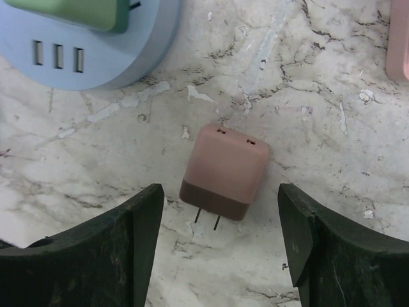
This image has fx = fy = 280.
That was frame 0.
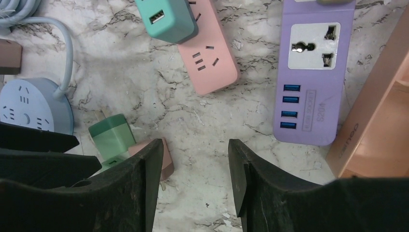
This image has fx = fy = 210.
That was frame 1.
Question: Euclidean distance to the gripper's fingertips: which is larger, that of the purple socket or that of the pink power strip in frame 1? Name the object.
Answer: the purple socket

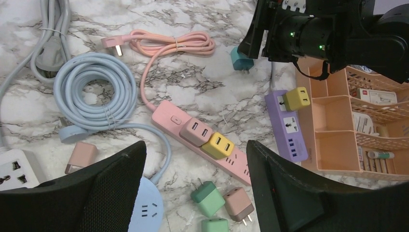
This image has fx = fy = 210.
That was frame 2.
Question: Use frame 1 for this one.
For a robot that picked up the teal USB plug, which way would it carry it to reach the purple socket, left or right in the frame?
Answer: right

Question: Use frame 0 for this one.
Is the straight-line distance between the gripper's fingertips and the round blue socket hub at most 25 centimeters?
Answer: yes

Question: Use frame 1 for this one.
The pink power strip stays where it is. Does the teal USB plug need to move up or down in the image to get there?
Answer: down

